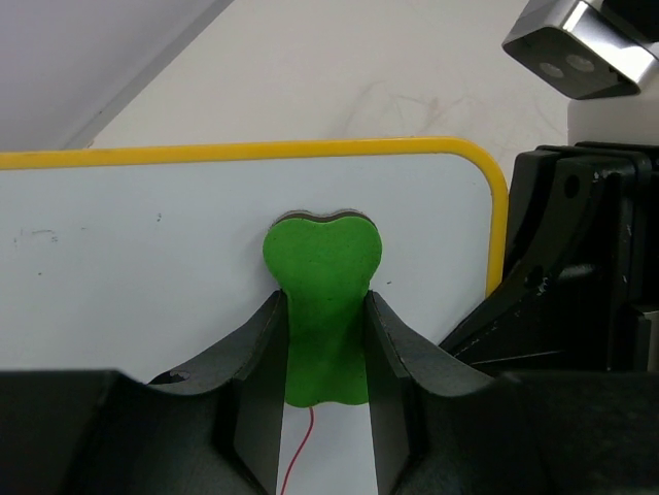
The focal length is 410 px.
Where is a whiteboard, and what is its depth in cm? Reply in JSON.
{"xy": [134, 265], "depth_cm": 15.2}
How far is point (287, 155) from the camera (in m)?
0.14
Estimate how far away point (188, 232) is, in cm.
14.9
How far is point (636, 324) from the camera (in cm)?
13.2
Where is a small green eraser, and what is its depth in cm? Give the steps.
Pixel: (323, 258)
Edge pixels: (321, 216), (325, 401)
Size in the image = √((325 - 321)² + (401 - 216)²) = 185 px
Actual size ≈ 6.7 cm
Depth = focal length × actual size / size in the image = 410 × 6.7 / 185 = 14.8 cm
